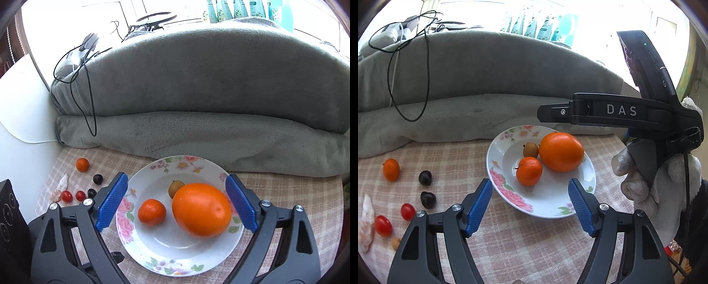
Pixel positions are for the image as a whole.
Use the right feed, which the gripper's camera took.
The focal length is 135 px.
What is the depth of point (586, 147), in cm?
31.6
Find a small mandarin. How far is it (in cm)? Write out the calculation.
Location: (529, 171)
Opposite edges: (523, 185), (534, 157)
Size in the image = √((534 − 523)² + (185 − 157)²) = 30 px
Physical size ≈ 4.2 cm
Distance from the camera = focal length × physical size ÷ size in the image = 135 × 4.2 ÷ 30 = 18.9 cm
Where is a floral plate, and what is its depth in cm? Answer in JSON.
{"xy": [544, 207], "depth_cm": 15.8}
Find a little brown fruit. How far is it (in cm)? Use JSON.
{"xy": [531, 150], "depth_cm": 22.1}
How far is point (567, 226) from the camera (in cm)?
16.5
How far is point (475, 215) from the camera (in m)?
0.071
